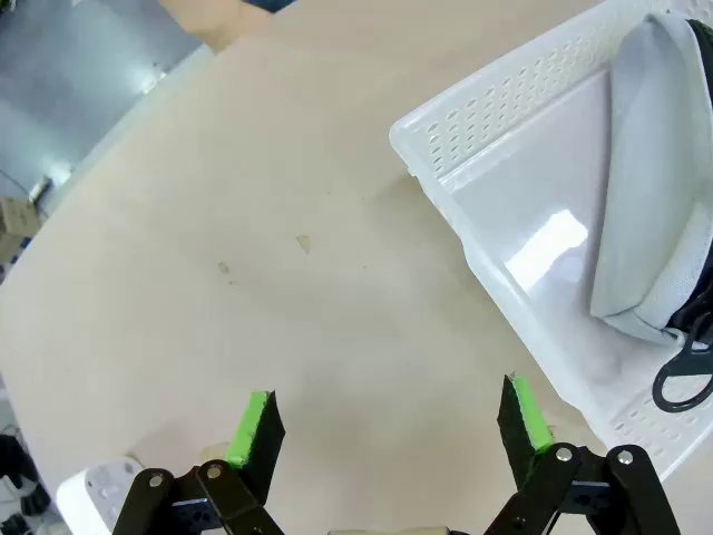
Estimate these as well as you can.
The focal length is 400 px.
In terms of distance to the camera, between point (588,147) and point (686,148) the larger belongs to point (588,147).
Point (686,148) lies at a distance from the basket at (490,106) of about 124 mm.
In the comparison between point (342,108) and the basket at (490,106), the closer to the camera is the basket at (490,106).
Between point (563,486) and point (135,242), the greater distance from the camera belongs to point (135,242).
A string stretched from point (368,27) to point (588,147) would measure 188 mm.
